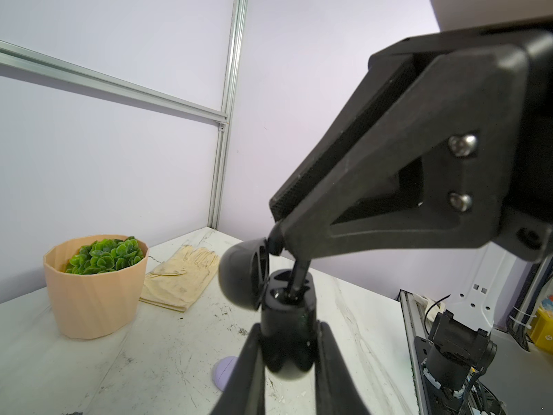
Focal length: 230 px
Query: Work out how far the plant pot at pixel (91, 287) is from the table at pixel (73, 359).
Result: 10.6 cm
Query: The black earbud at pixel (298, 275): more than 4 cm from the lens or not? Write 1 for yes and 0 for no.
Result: 1
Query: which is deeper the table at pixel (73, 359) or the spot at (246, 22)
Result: The spot at (246, 22)
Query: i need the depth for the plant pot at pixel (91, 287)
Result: 36.2 cm
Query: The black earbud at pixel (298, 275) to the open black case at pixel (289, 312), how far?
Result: 1.3 cm
